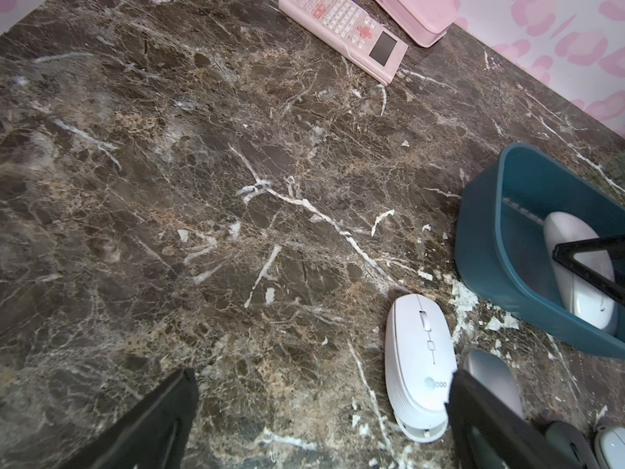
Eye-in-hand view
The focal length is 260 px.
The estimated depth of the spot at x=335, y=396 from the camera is 0.207 m.
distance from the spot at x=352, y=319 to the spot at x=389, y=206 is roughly 0.120 m
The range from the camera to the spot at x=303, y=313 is 0.220 m.
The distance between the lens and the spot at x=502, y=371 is 0.238 m.
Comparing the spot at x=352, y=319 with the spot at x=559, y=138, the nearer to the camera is the spot at x=352, y=319.
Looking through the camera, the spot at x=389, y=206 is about 0.279 m away.
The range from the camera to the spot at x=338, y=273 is 0.239 m.
